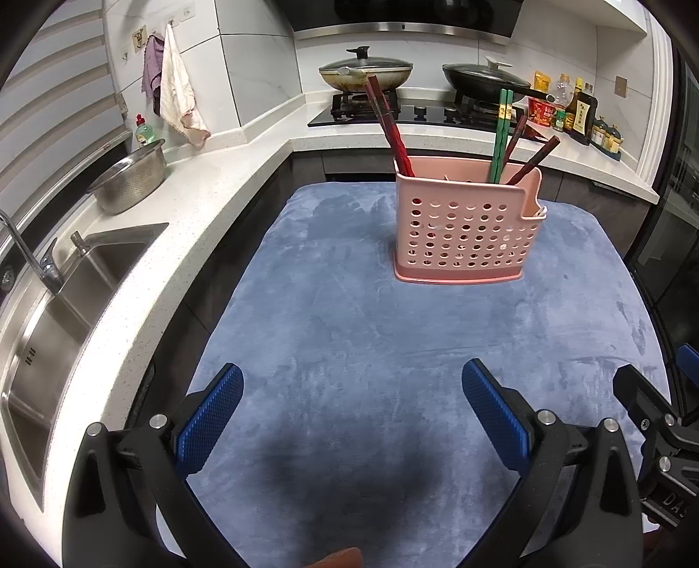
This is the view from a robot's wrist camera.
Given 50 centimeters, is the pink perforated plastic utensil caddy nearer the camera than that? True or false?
True

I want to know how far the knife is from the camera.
Not found

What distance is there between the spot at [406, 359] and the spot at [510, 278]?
About 19.2 centimeters

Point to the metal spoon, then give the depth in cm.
No metal spoon in this image

